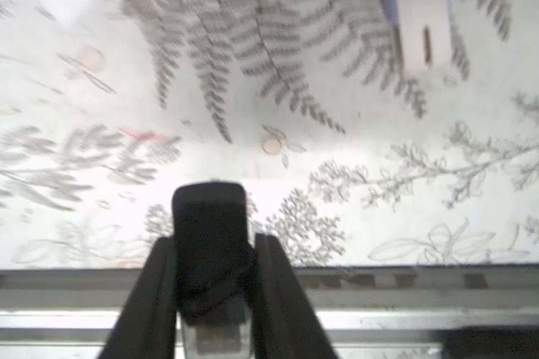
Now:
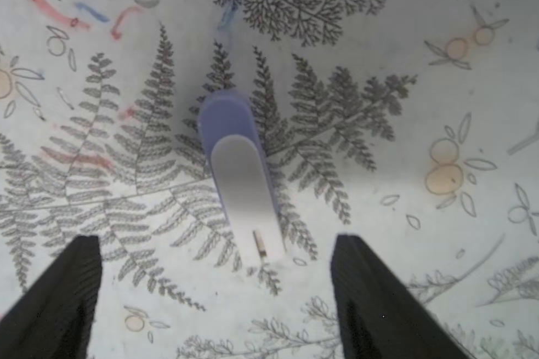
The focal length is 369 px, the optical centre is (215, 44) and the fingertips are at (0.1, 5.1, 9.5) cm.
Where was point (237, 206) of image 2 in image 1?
out of view
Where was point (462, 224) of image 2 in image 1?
out of view
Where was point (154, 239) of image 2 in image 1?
[304, 51]
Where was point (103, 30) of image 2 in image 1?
out of view
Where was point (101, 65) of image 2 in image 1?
out of view
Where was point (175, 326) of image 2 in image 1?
[312, 150]
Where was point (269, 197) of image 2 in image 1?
out of view
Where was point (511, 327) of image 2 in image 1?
out of view
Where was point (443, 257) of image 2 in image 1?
out of view
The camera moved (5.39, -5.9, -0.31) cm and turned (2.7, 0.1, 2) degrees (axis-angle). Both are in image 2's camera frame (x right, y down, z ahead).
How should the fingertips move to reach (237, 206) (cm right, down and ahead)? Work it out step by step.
In image 1: out of view, so can't triangulate
Depth by eye ≈ 12.1 cm
Right of the camera ≈ 0.7 cm
Down from the camera ≈ 4.9 cm
Offset = (right, down, depth) - fingertips = (0.7, 4.9, 12.1) - (0.1, 5.1, 9.5) = (0.6, -0.2, 2.6) cm
Between the fingers? no
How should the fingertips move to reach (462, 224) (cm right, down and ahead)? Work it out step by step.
In image 1: out of view, so can't triangulate
Depth by eye ≈ 13.2 cm
Right of the camera ≈ 8.8 cm
Down from the camera ≈ 6.0 cm
Offset = (right, down, depth) - fingertips = (8.8, 6.0, 13.2) - (0.1, 5.1, 9.5) = (8.7, 0.9, 3.7) cm
Between the fingers? no
